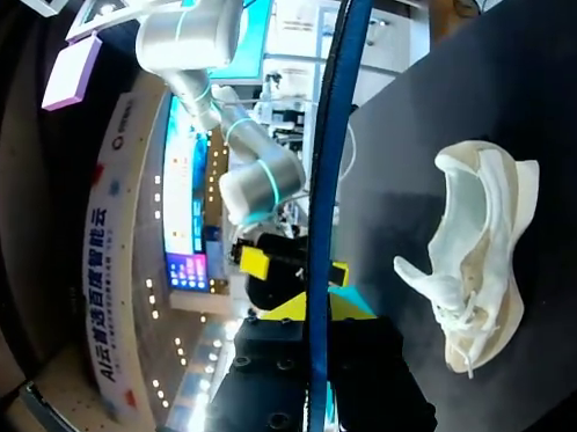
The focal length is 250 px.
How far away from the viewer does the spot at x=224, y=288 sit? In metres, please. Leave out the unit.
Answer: 6.57
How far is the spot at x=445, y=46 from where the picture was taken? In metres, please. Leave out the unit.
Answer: 0.29
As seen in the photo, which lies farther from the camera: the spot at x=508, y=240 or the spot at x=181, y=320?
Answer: spot at x=181, y=320
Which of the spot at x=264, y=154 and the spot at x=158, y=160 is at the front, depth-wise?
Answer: spot at x=264, y=154
